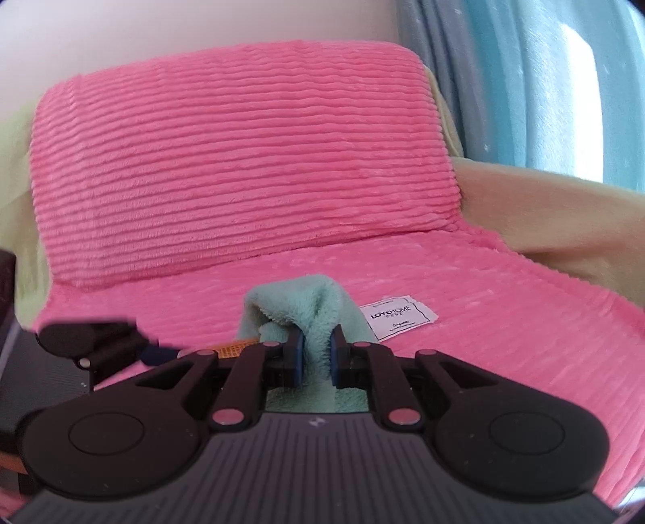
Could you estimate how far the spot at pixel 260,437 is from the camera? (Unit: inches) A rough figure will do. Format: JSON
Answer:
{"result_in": 2}
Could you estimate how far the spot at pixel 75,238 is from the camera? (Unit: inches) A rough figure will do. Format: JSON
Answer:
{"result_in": 17}
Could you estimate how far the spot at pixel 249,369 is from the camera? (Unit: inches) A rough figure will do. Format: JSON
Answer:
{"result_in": 3}
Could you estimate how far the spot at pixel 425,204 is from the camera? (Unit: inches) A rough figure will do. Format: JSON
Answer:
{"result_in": 24}
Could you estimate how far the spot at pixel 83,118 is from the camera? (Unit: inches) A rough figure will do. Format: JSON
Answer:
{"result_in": 16}
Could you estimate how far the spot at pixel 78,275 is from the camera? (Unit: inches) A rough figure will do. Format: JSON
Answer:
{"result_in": 18}
